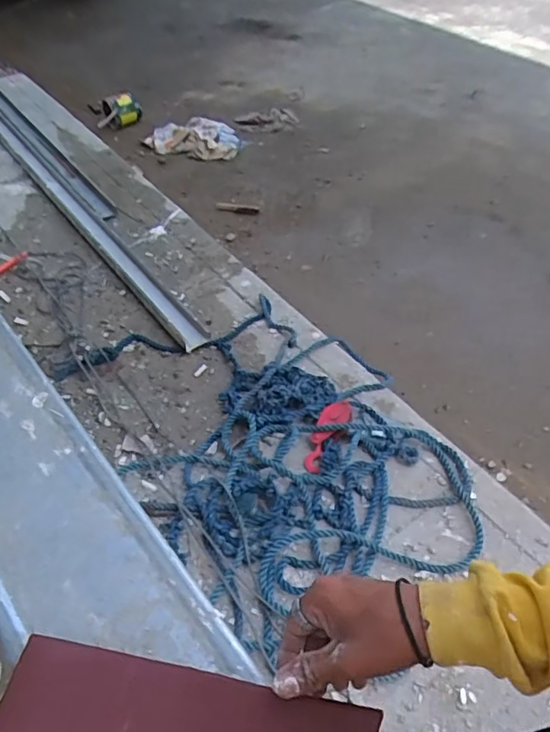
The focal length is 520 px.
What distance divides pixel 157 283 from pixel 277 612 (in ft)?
4.398

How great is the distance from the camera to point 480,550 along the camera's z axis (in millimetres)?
1289

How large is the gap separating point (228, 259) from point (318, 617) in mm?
1927

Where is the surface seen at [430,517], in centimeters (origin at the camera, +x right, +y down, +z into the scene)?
(39.9, 38.8, 134.5)

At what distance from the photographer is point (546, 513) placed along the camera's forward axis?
153.2cm

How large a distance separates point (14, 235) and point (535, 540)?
7.601 ft

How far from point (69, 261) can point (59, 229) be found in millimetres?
256

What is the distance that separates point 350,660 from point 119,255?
6.796 ft

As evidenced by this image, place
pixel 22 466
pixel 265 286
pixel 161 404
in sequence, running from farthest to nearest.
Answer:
pixel 265 286, pixel 161 404, pixel 22 466

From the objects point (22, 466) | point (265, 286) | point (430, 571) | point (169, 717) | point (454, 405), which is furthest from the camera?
point (265, 286)

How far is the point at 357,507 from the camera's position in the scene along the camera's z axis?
1351 millimetres

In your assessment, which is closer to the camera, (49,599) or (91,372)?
(49,599)

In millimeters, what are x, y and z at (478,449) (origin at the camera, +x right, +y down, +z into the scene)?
(663, 271, 1707)

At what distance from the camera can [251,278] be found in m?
2.048

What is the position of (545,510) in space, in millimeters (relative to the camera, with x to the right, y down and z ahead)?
(798, 425, 1545)

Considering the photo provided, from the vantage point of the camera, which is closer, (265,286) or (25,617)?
(25,617)

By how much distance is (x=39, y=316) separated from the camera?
6.437ft

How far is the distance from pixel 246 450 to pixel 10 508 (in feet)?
3.265

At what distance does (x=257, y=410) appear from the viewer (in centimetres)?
152.4

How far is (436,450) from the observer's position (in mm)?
1470

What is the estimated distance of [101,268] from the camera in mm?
2133

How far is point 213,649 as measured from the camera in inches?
16.20
